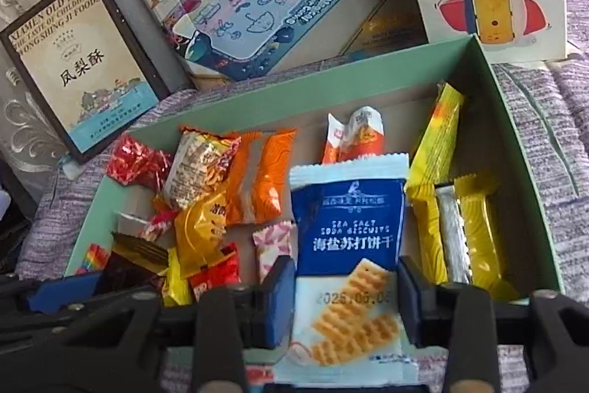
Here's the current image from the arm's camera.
[request] If x-coordinates increased from the right edge toward the left edge, would the blue biscuit packet located at (348, 208) have a lower x-coordinate than the orange-yellow packet located at (259, 168)?
(A) yes (B) no
[reply] (A) yes
[request] Would the orange-yellow packet located at (259, 168) need a longer hook than the blue biscuit packet located at (348, 208) to pull it in to the camera?
(A) yes (B) no
[reply] (A) yes
[request] If I put my fingers on the right side of the orange-yellow packet located at (259, 168), from the camera's view, are they between the orange-yellow packet located at (259, 168) and the blue biscuit packet located at (348, 208)?
(A) no (B) yes
[reply] (B) yes
[request] If you counted objects on each side of the photo's vertical midline, which side's count, right or left, would leave out the green box located at (400, 82)?
(A) right (B) left
[reply] (B) left
[request] Is the claim 'the blue biscuit packet located at (348, 208) is nearer the camera than the orange-yellow packet located at (259, 168)' false?
(A) no (B) yes
[reply] (A) no
